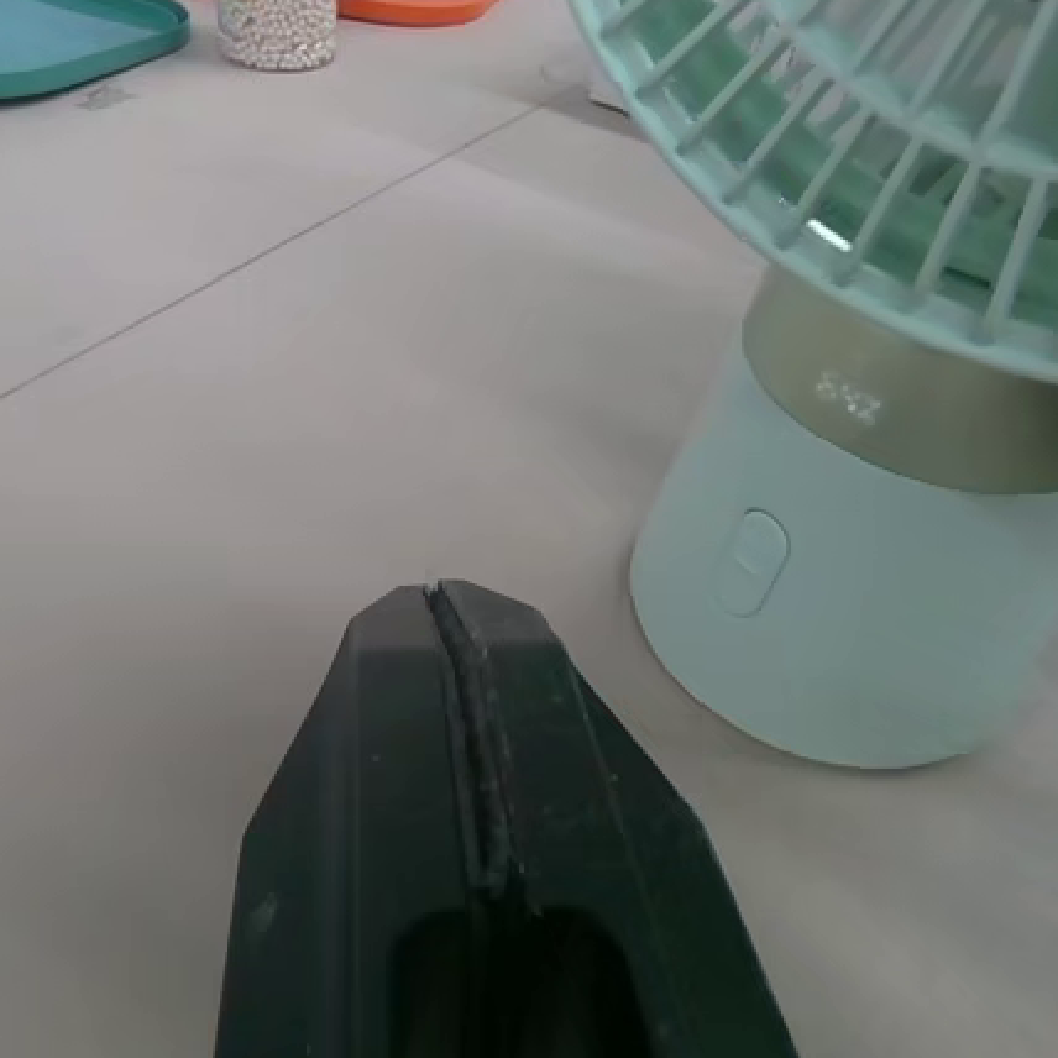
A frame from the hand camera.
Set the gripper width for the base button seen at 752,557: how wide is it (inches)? 0.4 inches.
